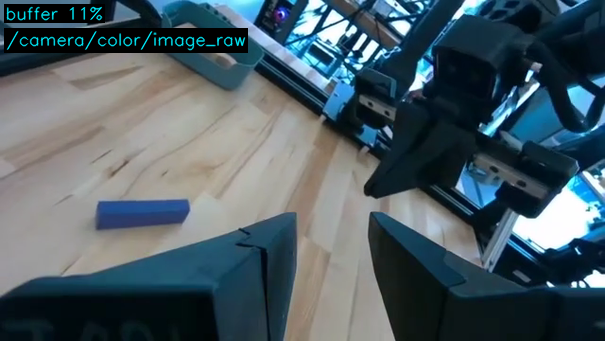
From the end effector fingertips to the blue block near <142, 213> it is 9in.
